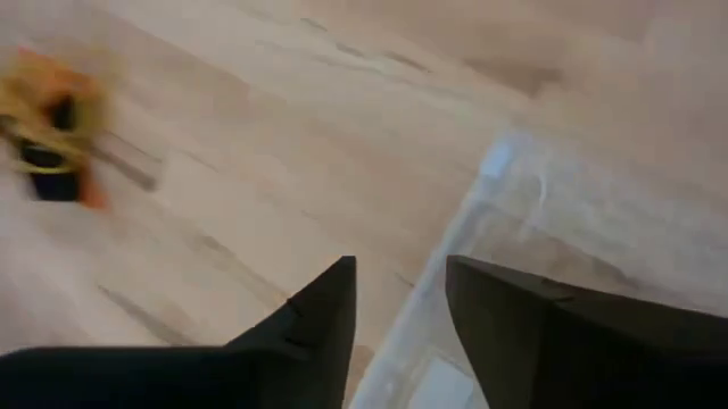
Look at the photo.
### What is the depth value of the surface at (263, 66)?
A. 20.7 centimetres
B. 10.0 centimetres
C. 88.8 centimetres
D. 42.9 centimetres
A. 20.7 centimetres

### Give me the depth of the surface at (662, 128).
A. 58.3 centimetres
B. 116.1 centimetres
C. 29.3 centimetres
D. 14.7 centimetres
D. 14.7 centimetres

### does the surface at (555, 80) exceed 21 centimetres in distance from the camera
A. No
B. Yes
A. No

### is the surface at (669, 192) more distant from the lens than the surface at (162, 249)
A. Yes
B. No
B. No

